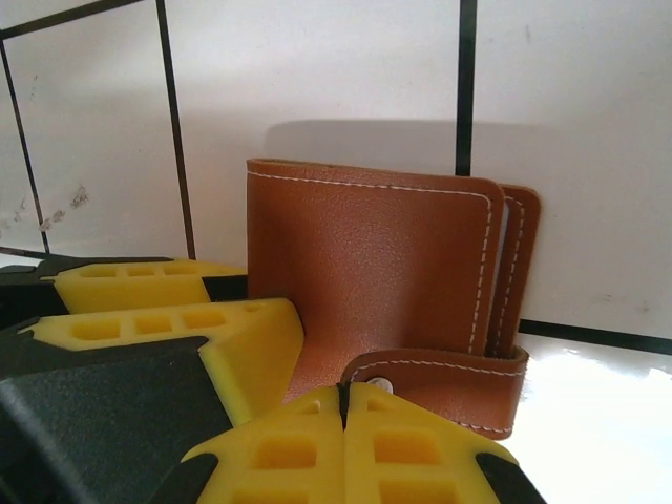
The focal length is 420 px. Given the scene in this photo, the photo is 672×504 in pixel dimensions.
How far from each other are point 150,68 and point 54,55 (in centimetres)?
5.6

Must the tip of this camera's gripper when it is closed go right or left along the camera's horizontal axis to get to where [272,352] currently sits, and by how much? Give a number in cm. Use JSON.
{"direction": "left", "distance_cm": 1.8}

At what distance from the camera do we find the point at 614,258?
0.312 ft

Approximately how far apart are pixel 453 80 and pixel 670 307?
72mm

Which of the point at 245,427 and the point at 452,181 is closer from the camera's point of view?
the point at 245,427

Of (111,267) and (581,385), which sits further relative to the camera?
(111,267)

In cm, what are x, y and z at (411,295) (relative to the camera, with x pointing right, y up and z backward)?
(1.9, -1.0, -10.3)

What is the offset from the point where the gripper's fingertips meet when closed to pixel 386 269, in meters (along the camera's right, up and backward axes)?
(0.011, 0.031, -0.011)

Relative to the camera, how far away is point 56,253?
0.202 meters

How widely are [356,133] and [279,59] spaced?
1.30 inches

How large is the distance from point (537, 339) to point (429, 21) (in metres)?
0.085

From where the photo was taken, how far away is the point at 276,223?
0.389 ft

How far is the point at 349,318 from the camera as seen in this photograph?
0.113 meters

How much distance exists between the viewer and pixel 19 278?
0.113 metres

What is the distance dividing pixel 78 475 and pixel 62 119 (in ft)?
0.503

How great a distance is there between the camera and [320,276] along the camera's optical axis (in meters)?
0.115

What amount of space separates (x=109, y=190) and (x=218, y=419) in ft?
0.403

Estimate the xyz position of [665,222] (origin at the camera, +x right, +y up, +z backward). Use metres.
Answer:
(0.072, 0.007, -0.089)

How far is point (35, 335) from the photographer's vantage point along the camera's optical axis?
0.284 feet

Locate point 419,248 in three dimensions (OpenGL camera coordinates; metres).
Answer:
(0.020, 0.002, -0.099)

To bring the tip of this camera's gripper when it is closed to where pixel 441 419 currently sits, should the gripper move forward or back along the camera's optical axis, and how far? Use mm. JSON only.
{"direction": "back", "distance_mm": 21}

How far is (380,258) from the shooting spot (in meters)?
0.105

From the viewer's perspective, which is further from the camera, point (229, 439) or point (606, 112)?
point (606, 112)

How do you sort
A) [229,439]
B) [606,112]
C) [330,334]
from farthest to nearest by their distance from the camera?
[330,334]
[606,112]
[229,439]

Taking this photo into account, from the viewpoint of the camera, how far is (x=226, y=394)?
9.1 cm

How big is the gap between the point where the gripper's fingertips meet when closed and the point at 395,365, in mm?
17

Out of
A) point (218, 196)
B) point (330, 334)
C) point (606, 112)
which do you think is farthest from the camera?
point (218, 196)
